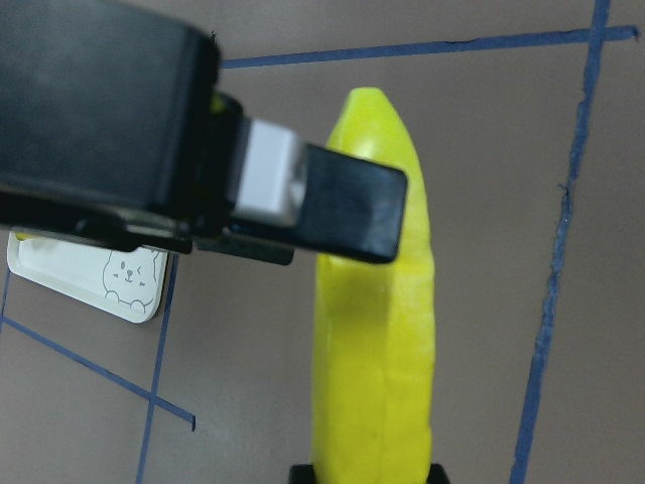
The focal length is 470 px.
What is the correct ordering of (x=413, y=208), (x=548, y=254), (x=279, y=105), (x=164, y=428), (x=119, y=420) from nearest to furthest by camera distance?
(x=413, y=208), (x=548, y=254), (x=279, y=105), (x=164, y=428), (x=119, y=420)

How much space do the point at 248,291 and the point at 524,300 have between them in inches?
10.59

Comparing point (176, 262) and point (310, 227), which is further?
point (176, 262)

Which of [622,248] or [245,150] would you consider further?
[622,248]

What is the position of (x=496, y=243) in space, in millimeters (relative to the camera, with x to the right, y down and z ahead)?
(132, 2, 356)

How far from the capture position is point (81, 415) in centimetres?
62.9

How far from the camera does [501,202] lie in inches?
14.00

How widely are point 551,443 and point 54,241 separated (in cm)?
68.4

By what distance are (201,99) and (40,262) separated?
761 mm

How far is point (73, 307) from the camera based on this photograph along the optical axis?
2.157 feet

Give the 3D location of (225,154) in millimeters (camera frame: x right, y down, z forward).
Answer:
(-17, -15, 81)

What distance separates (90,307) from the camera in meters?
0.64

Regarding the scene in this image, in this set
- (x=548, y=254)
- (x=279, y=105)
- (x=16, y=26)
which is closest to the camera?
(x=16, y=26)

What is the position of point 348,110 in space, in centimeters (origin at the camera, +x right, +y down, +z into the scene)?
(0.7, -3.6, 12.9)

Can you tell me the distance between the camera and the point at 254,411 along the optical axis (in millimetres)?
470

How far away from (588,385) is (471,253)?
12.0 centimetres

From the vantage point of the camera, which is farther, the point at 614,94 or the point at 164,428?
the point at 164,428

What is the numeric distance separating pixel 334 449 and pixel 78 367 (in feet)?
2.09

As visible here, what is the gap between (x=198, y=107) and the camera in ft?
0.24

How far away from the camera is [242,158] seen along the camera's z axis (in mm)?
82

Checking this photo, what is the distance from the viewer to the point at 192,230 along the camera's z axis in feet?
0.27

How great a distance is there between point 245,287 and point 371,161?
1.352 feet

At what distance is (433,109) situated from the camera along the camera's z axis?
0.39 m
